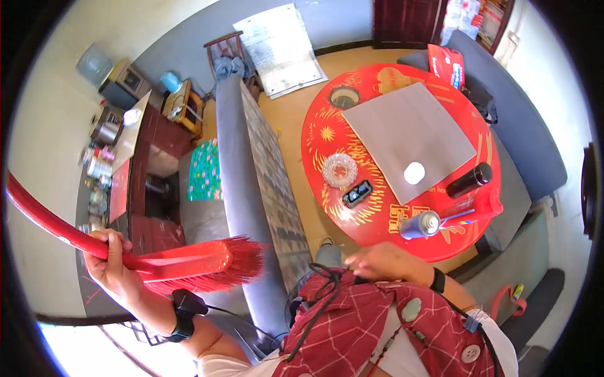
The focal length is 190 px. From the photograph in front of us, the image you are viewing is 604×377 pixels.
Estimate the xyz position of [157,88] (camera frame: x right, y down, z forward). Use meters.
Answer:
(-1.456, -1.021, 1.325)

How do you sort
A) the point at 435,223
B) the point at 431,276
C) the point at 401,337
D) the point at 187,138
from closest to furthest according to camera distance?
the point at 401,337
the point at 431,276
the point at 435,223
the point at 187,138

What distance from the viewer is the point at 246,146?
685 mm

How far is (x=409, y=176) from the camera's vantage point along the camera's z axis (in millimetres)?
584

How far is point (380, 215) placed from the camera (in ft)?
2.018

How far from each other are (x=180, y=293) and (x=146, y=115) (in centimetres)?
129.6

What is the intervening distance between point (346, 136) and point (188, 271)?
0.672 metres

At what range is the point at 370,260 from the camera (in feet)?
1.069

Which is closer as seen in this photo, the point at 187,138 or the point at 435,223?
the point at 435,223

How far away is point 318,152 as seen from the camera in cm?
72.2

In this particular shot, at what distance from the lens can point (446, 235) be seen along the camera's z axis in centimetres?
53.0

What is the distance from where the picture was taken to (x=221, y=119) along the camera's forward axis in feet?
2.402

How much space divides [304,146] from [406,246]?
0.527 meters

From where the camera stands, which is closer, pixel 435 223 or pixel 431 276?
pixel 431 276

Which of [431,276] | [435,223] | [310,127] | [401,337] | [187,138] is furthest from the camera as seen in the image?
[187,138]

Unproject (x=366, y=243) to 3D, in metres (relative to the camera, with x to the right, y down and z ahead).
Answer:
(0.210, 0.177, 0.601)

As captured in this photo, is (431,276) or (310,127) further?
(310,127)

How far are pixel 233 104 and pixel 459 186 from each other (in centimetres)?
97.9

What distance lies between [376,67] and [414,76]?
0.205 meters

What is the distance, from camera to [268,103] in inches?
82.08

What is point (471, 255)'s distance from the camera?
0.800 metres

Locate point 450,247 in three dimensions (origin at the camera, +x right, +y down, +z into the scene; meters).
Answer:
(0.519, 0.201, 0.511)

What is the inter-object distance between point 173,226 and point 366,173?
1195 mm
